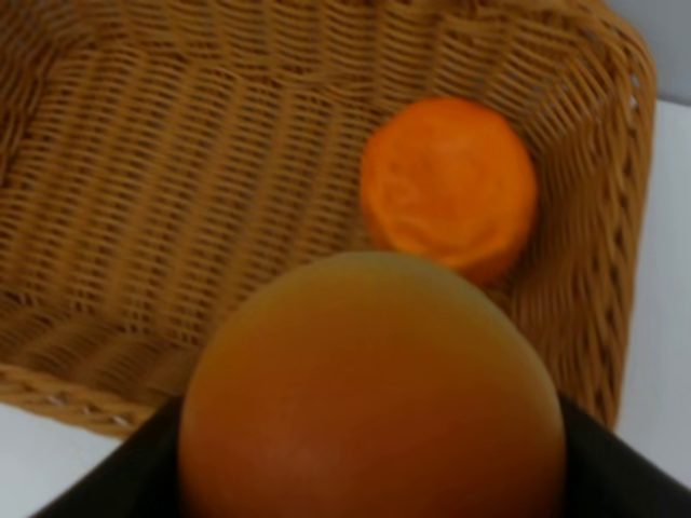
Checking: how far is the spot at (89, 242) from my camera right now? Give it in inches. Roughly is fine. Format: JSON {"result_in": 12}
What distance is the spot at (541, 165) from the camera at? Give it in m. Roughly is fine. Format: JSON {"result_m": 0.32}
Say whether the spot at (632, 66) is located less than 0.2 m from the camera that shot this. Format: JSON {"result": false}
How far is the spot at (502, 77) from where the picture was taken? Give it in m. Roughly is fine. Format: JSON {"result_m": 0.30}
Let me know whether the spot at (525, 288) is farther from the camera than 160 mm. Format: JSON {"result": true}
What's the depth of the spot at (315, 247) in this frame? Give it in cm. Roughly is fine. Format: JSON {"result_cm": 31}
